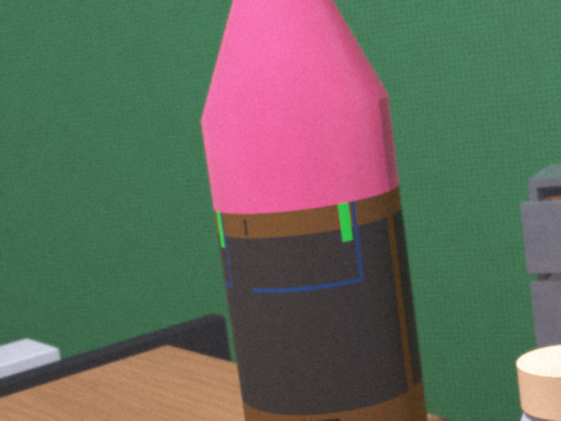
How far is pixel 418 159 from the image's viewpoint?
2.79m

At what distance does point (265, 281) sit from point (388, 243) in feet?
0.17

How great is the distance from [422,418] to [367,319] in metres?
0.06

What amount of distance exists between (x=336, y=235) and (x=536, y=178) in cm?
186.7

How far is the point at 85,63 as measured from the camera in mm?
3194

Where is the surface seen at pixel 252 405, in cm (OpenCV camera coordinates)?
(-1.1, 7.8, 43.7)

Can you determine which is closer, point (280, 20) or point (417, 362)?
point (280, 20)

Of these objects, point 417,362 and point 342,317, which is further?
point 417,362

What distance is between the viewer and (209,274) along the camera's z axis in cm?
314.1

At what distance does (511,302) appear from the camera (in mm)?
2748

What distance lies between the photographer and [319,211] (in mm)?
407

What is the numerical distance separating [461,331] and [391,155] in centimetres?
245.9

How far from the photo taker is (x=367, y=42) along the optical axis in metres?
2.79

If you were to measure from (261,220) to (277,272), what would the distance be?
2.1 cm

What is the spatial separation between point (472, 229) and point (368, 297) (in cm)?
238.5

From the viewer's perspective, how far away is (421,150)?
2.78m

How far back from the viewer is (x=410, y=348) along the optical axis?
43.4 centimetres

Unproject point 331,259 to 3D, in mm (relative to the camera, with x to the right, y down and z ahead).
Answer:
(19, 18, 409)

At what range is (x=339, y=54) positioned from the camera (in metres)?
0.41

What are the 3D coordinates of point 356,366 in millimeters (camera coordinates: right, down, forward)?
(29, 60, 417)
